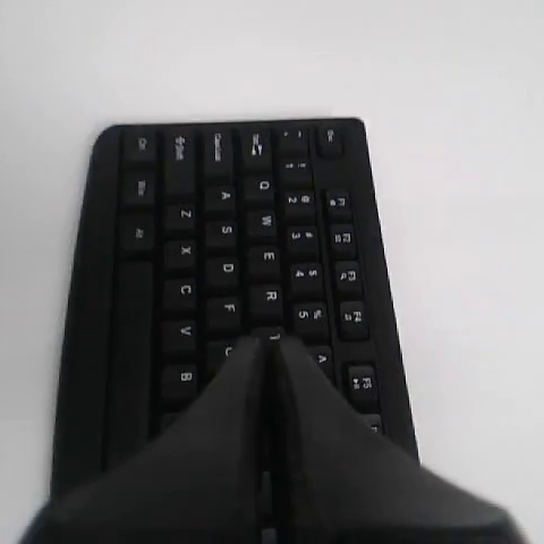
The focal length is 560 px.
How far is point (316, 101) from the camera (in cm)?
32.2
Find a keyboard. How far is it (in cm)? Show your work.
Location: (224, 231)
Edge pixels: (67, 313), (387, 277)
Span in pixels = sqrt((387 - 67)**2 + (313 - 277)**2) = 322 px
Actual span ~ 14.5 cm
Depth = focal length * actual span / span in pixels = 560 * 14.5 / 322 = 25.2 cm
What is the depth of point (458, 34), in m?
0.352
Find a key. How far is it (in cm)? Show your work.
Location: (354, 322)
Edge pixels: (354, 302), (354, 339)
Span in pixels = 339 - 302 = 37 px
Actual span ~ 1.6 cm
Depth = focal length * actual span / span in pixels = 560 * 1.6 / 37 = 24.2 cm
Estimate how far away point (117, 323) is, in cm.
24.1
